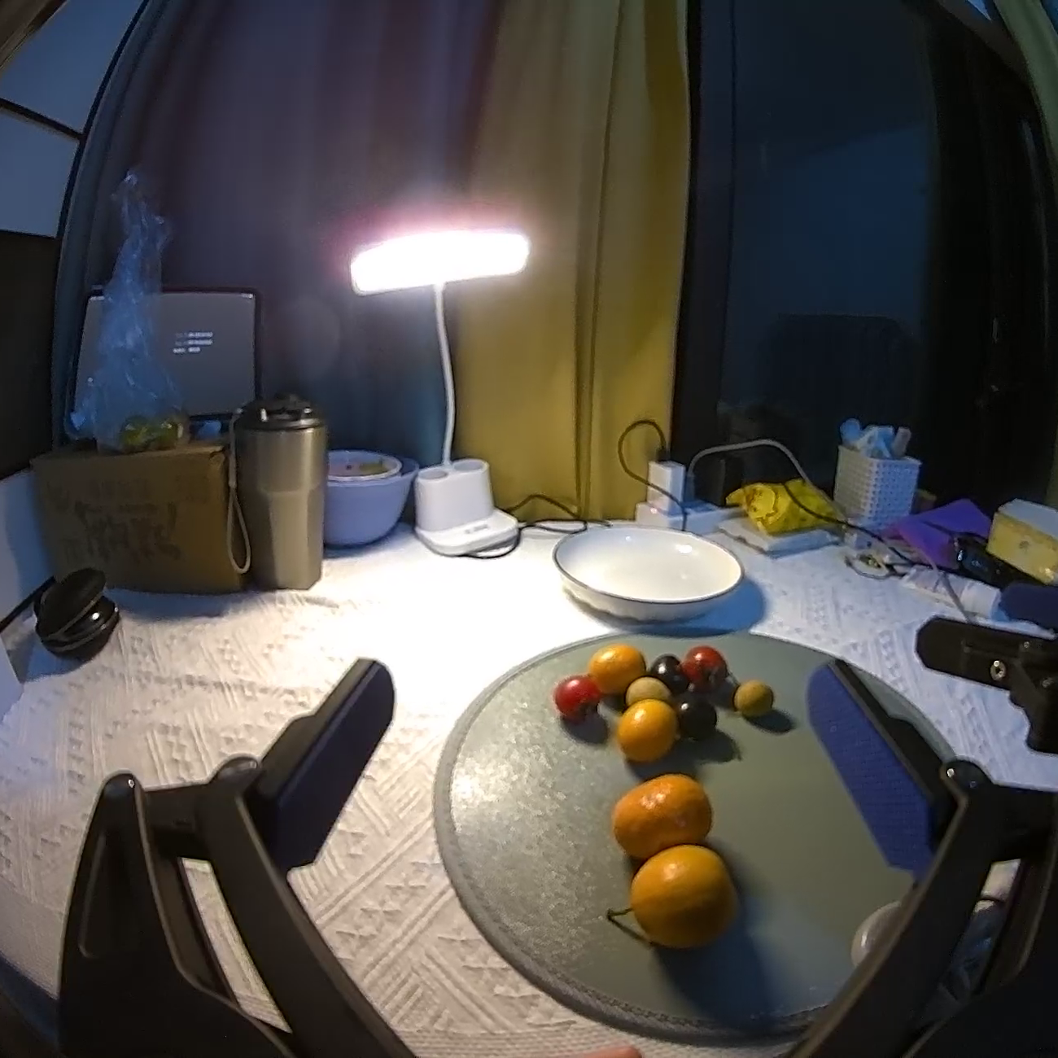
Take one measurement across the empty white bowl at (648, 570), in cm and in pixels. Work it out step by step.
Physical size ~ 17.1 cm
Opposite edges: (554, 562), (738, 587)
Apparent size = sqrt((738 - 554)**2 + (587 - 562)**2) = 186 px
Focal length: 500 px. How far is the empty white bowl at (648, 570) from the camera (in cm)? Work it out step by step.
Depth = focal length * physical size / apparent size = 500 * 17.1 / 186 = 46.0 cm
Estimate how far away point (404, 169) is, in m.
0.436
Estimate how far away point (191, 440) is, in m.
0.336
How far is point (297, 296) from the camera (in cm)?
46.3
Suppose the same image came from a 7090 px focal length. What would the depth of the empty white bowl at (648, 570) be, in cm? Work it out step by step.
Depth = focal length * physical size / apparent size = 7090 * 17.1 / 186 = 651.8 cm
